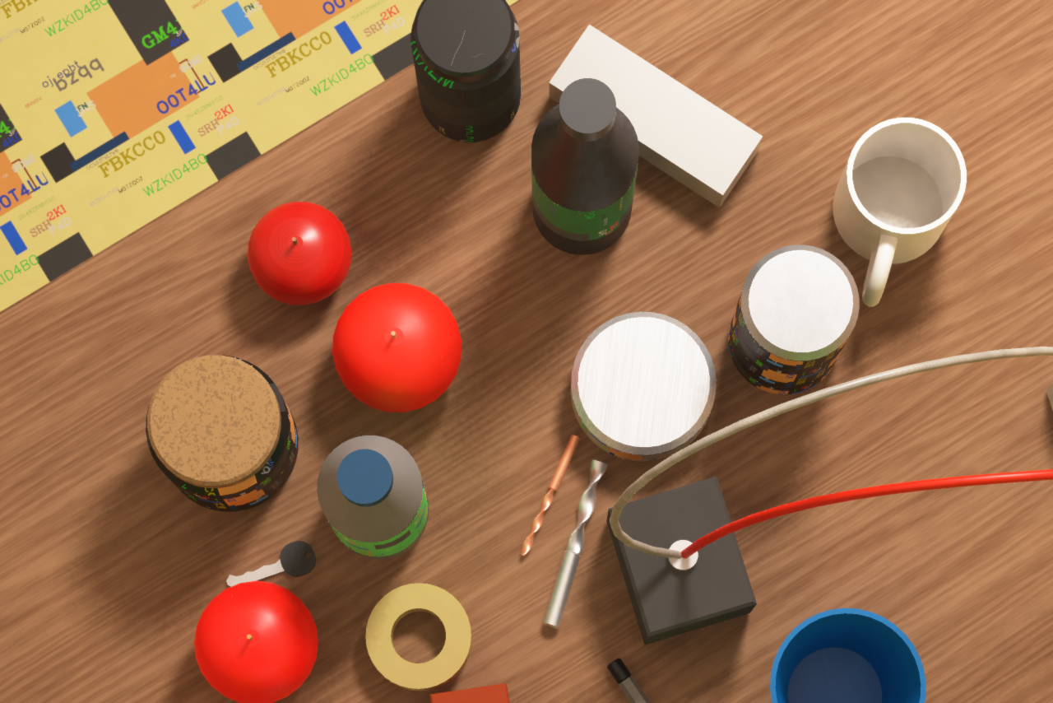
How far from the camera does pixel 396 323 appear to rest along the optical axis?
1.67m

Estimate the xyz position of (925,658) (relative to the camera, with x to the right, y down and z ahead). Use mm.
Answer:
(234, 180, 1702)

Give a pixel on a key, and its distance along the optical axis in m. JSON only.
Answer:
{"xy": [285, 563], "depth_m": 1.712}

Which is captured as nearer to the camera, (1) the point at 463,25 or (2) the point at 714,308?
(1) the point at 463,25

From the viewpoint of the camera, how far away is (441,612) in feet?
5.54

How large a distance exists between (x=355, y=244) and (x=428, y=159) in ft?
0.22

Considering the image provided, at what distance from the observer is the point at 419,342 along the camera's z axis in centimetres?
166.9

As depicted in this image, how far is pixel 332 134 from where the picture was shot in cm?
176.1

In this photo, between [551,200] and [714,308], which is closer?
[551,200]

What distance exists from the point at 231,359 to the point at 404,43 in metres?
1.12

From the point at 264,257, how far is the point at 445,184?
0.13 meters

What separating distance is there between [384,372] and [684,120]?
23.7 centimetres

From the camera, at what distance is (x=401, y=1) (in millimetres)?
2726

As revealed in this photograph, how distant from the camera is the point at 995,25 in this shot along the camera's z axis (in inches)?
69.72

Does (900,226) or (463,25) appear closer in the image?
(463,25)

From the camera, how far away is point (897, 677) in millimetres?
1663

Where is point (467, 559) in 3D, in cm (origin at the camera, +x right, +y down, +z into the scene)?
(-3.5, 12.2, 171.4)

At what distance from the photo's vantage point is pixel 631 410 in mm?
1694
